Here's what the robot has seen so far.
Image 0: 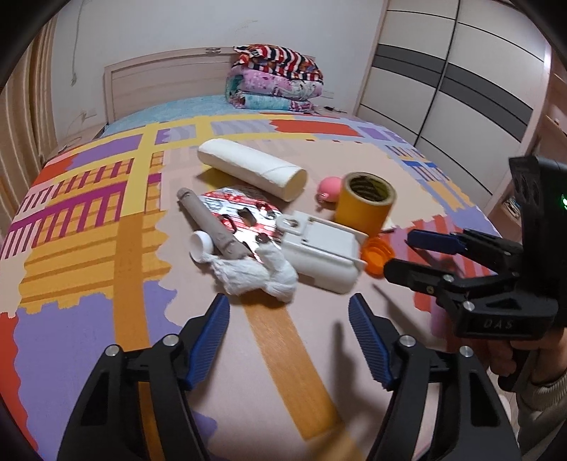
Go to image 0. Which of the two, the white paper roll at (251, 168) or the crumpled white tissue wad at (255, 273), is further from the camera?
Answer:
the white paper roll
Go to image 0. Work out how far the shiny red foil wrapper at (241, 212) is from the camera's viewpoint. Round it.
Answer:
0.17 m
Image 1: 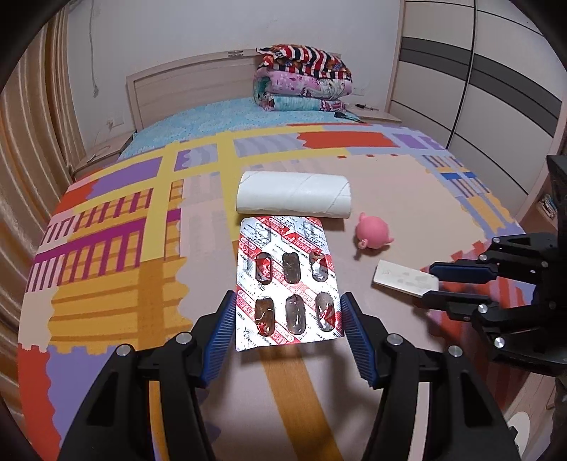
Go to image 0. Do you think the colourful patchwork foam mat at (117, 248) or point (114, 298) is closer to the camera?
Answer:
point (114, 298)
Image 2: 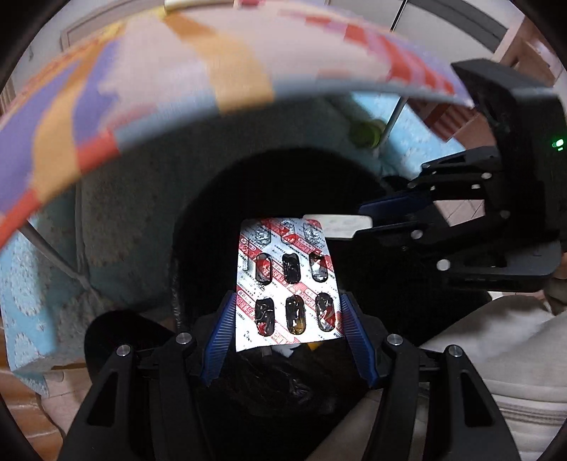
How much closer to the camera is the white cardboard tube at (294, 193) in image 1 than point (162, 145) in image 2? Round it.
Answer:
0.16 m
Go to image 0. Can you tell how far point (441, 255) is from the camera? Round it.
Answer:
0.20 m
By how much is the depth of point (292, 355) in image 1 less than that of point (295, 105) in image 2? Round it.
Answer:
0.32 m
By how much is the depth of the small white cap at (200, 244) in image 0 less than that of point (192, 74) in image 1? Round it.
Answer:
1.04 m
